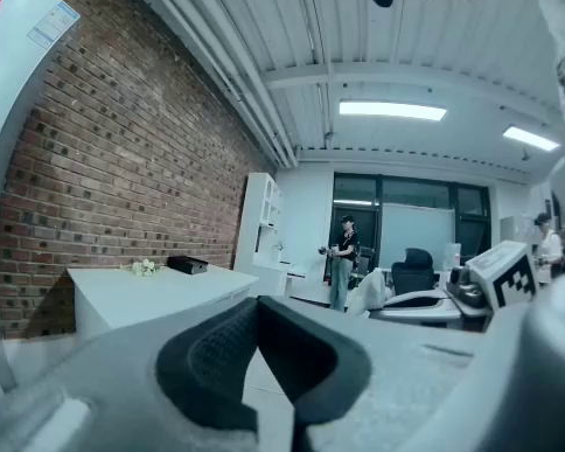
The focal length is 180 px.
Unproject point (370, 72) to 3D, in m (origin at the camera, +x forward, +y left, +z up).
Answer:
(1.289, -0.905, 1.448)

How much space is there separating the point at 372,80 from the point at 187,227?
89.88 inches

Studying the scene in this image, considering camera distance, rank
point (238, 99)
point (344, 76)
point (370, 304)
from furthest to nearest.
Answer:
point (238, 99) → point (344, 76) → point (370, 304)

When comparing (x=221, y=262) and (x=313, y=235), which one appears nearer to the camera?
(x=221, y=262)

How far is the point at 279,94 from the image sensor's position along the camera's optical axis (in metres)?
1.920

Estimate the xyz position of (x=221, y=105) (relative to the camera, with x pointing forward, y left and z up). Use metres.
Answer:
(1.551, 0.625, 1.280)

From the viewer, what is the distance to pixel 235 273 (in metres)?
1.507

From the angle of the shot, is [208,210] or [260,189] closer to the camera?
[208,210]

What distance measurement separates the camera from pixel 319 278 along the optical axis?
10.126 ft

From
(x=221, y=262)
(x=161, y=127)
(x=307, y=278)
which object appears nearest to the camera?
(x=161, y=127)

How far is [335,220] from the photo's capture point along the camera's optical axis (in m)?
3.431

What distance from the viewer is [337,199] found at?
138.03 inches

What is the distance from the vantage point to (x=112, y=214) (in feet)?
2.448

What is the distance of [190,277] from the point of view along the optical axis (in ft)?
3.622

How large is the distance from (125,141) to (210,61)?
1.045 meters

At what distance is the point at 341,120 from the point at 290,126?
0.807 metres

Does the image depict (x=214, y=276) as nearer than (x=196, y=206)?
Yes

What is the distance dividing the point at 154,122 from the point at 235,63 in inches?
40.80

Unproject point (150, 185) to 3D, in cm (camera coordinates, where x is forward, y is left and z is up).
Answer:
(97.2, 89.1, 26.9)

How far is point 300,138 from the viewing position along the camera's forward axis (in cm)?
299.7

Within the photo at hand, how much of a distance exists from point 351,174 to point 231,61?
307.5 centimetres

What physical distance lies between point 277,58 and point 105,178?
6.380 feet

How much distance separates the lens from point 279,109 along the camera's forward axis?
6.937ft
